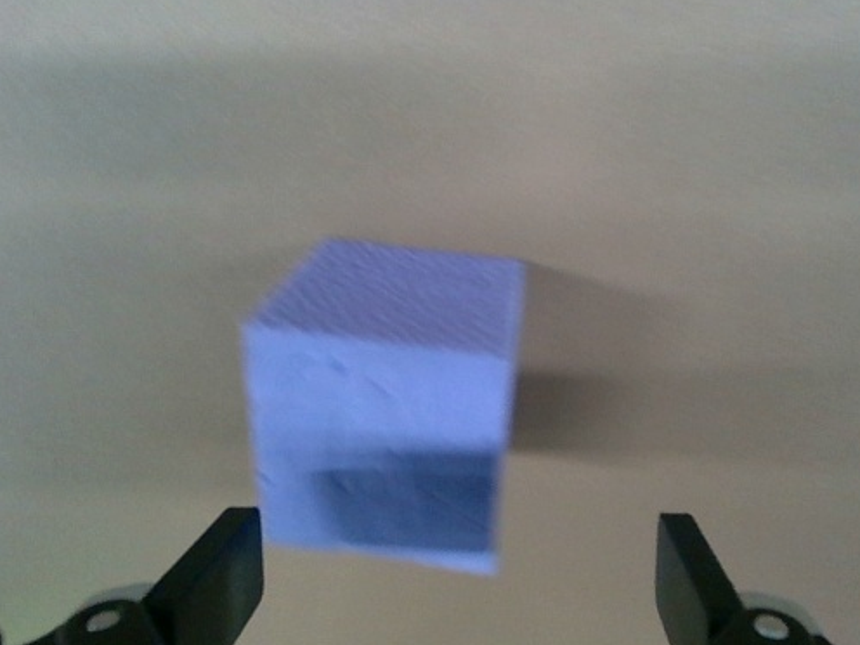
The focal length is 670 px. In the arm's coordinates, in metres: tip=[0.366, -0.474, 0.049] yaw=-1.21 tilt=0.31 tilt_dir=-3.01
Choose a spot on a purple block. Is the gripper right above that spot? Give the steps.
Purple block: pixel (387, 408)
Spot straight below the gripper: (460, 545)
Gap right in the picture ~ -0.015 m
Gap up in the picture ~ 0.041 m
Picture right, in the arm's axes = (cos(yaw), sin(yaw)) = (cos(-1.21), sin(-1.21)) = (0.353, -0.936)
Picture up, in the arm's axes = (-sin(yaw), cos(yaw)) = (0.936, 0.353)
Move = gap right * picture right + gap up * picture up = -0.015 * (0.353, -0.936) + 0.041 * (0.936, 0.353) = (0.033, 0.029) m
New position = tip + move = (0.366, -0.474) + (0.033, 0.029) = (0.399, -0.445) m
Distance to move = sqrt(0.033**2 + 0.029**2) = 0.044 m
Lined up (within 0.02 m)? 0.044 >= 0.02, so no
